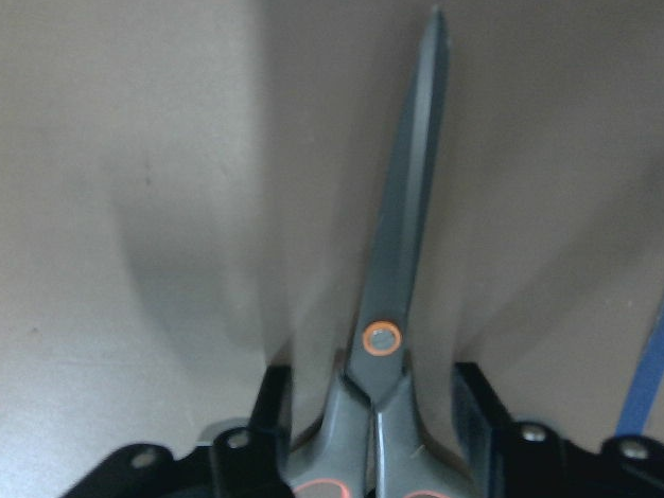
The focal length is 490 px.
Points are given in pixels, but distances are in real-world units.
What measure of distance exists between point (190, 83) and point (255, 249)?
0.143 ft

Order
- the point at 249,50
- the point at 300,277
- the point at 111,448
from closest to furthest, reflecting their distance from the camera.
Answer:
the point at 249,50 < the point at 300,277 < the point at 111,448

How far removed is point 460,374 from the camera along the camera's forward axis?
145 millimetres

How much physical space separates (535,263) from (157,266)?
102mm

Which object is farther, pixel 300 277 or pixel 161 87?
pixel 300 277

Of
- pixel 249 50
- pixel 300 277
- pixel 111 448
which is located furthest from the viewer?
pixel 111 448

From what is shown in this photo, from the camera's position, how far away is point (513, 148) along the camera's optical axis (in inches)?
4.75

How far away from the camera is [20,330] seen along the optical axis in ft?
0.45

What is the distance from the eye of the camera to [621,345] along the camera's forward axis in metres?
0.15

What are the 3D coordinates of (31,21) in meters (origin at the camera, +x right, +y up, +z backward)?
(-0.066, 0.050, -0.108)

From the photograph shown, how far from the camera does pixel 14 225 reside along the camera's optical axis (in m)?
0.12

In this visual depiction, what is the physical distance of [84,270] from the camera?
130 millimetres

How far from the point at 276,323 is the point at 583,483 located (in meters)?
0.08

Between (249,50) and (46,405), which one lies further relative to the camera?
(46,405)

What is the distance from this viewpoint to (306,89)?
0.372ft

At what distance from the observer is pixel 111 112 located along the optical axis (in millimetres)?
115

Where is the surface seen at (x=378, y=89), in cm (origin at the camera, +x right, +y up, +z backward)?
(1.1, 3.7, -11.4)

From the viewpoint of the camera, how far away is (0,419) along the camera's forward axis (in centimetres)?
15.0

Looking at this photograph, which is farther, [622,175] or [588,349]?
[588,349]

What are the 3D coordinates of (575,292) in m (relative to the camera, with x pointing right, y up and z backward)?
(0.069, -0.012, -0.139)

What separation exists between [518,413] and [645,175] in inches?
3.18

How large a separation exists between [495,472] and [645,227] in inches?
2.99

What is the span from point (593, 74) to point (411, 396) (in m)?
0.10
